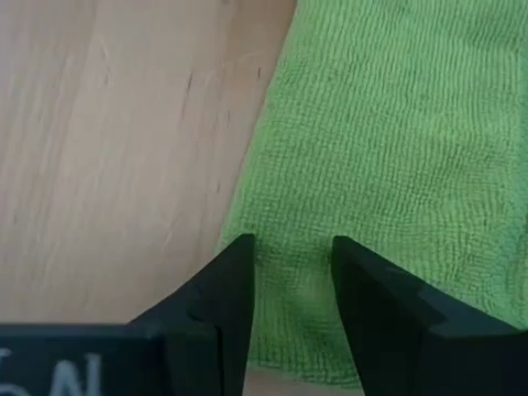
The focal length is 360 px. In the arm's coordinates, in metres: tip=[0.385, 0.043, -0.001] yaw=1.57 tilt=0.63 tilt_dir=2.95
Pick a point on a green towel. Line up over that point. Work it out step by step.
Green towel: at (428, 150)
Going straight down, the gripper lands at: (289, 260)
Offset right in the picture ≈ 0.049 m
Offset up in the picture ≈ 0.038 m
Picture right, in the arm's axes = (cos(yaw), sin(yaw)) = (cos(1.57), sin(1.57)) = (0.001, 1.000)
Picture up, in the arm's axes = (-sin(yaw), cos(yaw)) = (-1.000, 0.001)
Move = offset right · picture right + offset up · picture up = 0.049 · (0.001, 1.000) + 0.038 · (-1.000, 0.001) = (-0.038, 0.049) m
New position = tip + move = (0.385, 0.043) + (-0.038, 0.049) = (0.347, 0.092) m
Length of the move = √((-0.038)² + 0.049²) = 0.062 m
Lined up before moving (within 0.02 m)? 0.062 ≥ 0.02, so no
